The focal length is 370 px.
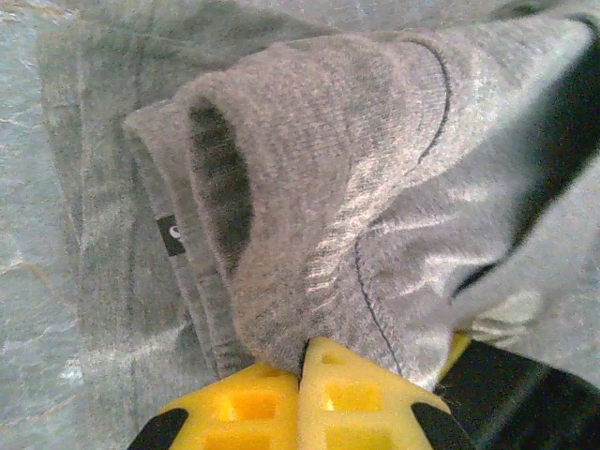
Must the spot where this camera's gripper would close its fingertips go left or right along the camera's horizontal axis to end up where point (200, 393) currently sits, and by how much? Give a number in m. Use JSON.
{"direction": "left", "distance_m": 0.019}

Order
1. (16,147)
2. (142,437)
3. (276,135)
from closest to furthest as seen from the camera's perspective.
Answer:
(142,437) < (276,135) < (16,147)

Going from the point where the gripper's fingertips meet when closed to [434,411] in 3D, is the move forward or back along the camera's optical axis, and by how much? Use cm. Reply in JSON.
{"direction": "back", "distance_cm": 3.3}

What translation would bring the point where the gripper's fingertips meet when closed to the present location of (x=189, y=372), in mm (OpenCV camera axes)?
(-57, 42, 99)

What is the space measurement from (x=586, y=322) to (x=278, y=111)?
0.339 meters

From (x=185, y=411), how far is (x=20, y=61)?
6.15 inches

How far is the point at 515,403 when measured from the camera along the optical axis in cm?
16.6

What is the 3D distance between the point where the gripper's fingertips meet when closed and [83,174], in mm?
128

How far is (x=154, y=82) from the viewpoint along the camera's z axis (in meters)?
0.162

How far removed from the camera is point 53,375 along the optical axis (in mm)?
171

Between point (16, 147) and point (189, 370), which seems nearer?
point (16, 147)

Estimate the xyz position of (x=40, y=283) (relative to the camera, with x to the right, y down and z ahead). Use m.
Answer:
(-0.113, 0.026, 0.162)

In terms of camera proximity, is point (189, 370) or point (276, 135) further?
point (189, 370)

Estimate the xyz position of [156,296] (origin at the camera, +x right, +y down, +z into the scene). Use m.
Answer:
(-0.068, 0.035, 0.180)

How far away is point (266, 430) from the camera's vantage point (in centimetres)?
5.8

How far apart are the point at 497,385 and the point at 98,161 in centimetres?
21.0

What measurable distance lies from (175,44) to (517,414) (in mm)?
227

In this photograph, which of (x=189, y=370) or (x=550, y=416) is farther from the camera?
(x=189, y=370)

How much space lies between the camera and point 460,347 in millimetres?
197

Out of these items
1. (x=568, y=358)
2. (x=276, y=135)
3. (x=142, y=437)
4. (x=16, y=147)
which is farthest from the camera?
(x=568, y=358)

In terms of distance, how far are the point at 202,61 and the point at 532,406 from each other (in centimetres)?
21.7

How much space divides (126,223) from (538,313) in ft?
0.943

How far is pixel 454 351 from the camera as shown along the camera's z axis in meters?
0.197

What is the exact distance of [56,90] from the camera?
0.495 feet

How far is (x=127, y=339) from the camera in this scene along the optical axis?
17.9 centimetres

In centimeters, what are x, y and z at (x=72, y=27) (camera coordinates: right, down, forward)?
(-9.1, -8.1, 14.9)

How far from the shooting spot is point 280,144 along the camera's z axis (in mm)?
85
